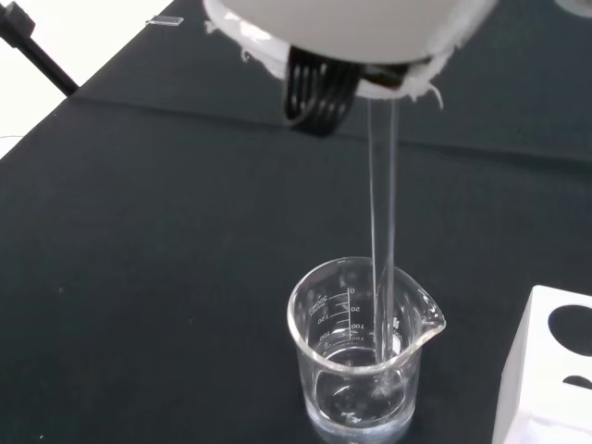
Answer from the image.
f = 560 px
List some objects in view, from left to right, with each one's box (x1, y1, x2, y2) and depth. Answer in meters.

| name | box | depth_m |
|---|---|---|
| black tripod | [0, 2, 79, 96] | 0.582 |
| clear glass beaker | [288, 257, 446, 444] | 0.269 |

